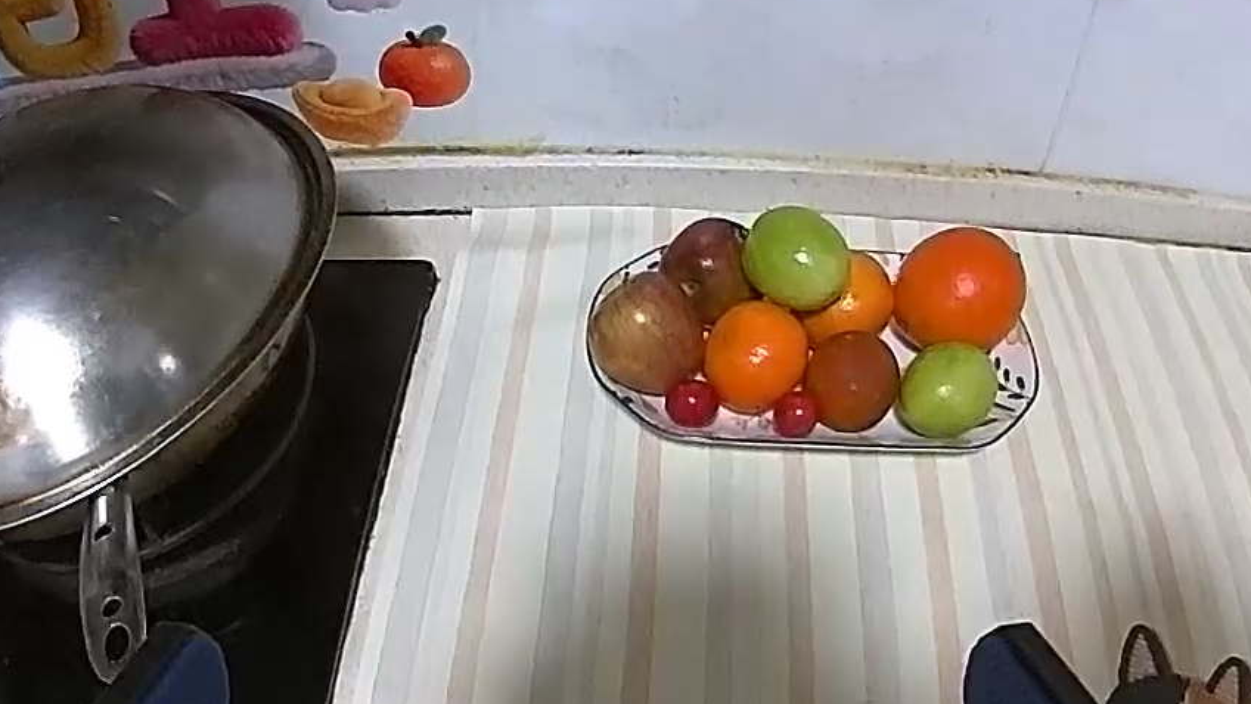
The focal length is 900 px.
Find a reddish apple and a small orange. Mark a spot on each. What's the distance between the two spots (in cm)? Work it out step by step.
Reddish apple: at (649, 331), depth ≈ 48.3 cm
Small orange: at (751, 354), depth ≈ 48.3 cm
Offset across the image ≈ 5.7 cm
Depth offset = 48.3 - 48.3 = 0.0 cm
Total distance = √(offset across the image² + depth offset²) = √(5.7² + 0.0²) = 5.7 cm
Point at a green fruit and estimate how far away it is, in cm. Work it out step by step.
Position in the image: (797, 253)
Edge pixels: (748, 235), (847, 281)
Size in the image = √((847 - 748)² + (281 - 235)²) = 109 px
True size ≈ 6.1 cm
Distance = focal length · true size / size in the image = 900 · 6.1 / 109 = 50.4 cm
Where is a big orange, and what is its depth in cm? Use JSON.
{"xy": [961, 291], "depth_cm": 49.3}
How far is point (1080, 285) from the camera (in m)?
0.586
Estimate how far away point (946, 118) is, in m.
0.575
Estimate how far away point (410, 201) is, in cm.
64.9
